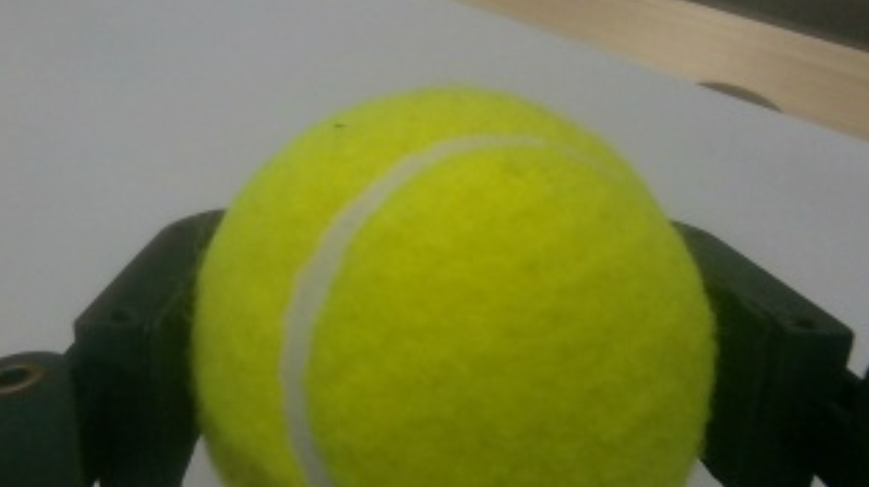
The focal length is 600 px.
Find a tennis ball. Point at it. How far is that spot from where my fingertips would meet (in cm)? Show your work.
Where the fingertips would meet: pixel (419, 253), depth ≈ 11.2 cm
Tennis ball: pixel (452, 355), depth ≈ 5.8 cm
Ahead = object depth − fingertip depth = 5.8 − 11.2 = -5.4 cm
Right of the fingertips ≈ -0.1 cm
Down from the fingertips ≈ 0.6 cm
Distance = √(ahead² + right² + down²) = √((-5.4)² + (-0.1)² + 0.6²) = 5.4 cm
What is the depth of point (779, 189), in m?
0.201
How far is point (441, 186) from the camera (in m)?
0.061
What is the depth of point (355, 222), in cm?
6.1
